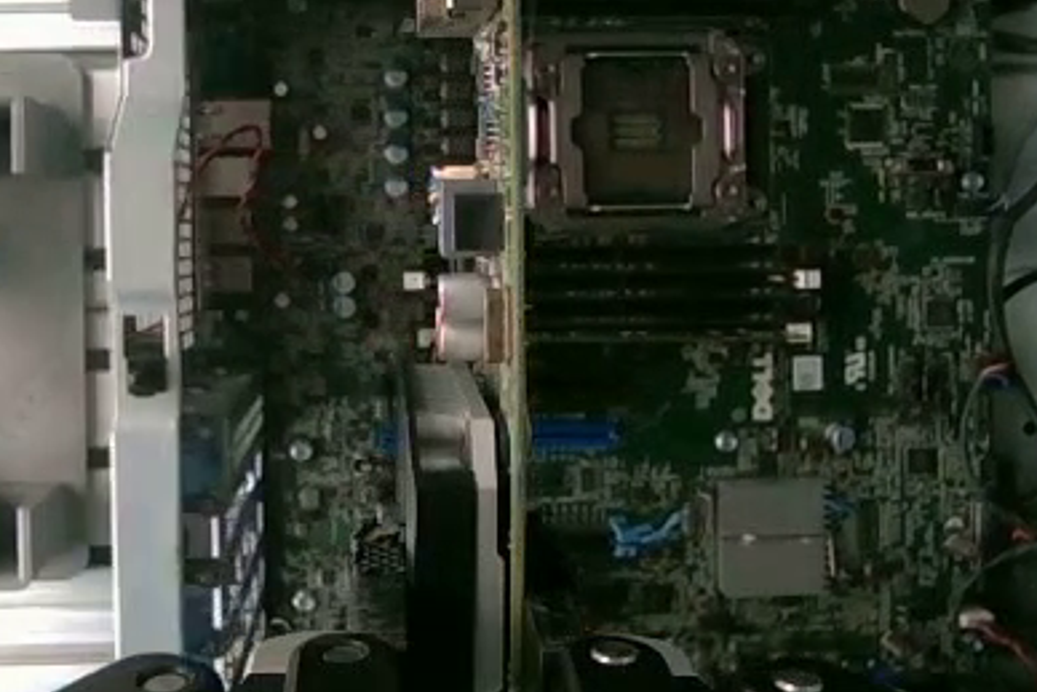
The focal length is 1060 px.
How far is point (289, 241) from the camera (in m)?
0.398
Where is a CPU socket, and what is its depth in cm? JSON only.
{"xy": [637, 113], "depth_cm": 40.3}
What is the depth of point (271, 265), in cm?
39.6
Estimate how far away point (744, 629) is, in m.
0.411
